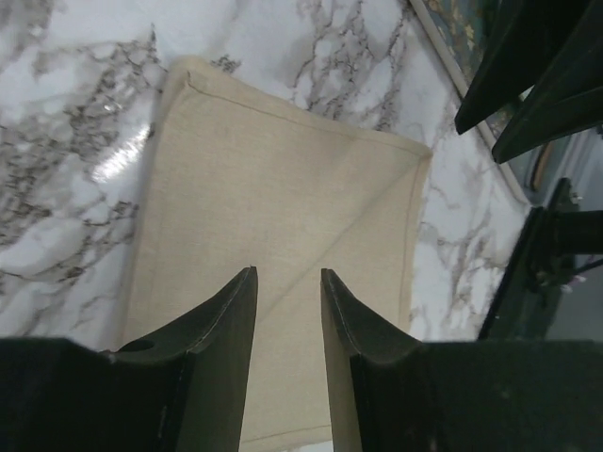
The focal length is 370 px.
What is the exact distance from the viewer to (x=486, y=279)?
436mm

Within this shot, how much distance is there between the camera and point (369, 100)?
0.330 metres

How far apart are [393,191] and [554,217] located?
340mm

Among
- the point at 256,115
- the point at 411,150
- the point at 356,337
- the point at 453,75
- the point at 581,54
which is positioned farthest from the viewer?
the point at 453,75

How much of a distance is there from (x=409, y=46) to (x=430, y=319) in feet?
0.900

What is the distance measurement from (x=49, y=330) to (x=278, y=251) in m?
0.141

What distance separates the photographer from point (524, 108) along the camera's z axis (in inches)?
7.79

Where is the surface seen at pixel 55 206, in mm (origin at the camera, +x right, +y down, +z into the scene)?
(-128, -12, 188)

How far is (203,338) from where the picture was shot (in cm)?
8.0

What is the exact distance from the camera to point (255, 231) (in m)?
0.256

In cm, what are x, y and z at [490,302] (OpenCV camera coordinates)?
(22.4, 8.7, 44.0)

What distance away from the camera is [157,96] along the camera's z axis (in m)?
0.220

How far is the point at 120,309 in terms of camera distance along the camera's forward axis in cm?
20.3

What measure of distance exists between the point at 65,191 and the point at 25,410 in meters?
0.190

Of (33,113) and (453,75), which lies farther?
(453,75)

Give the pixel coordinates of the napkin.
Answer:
(284, 180)

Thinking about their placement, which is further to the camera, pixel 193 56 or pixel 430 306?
pixel 430 306

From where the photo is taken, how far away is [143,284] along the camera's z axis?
0.211 m
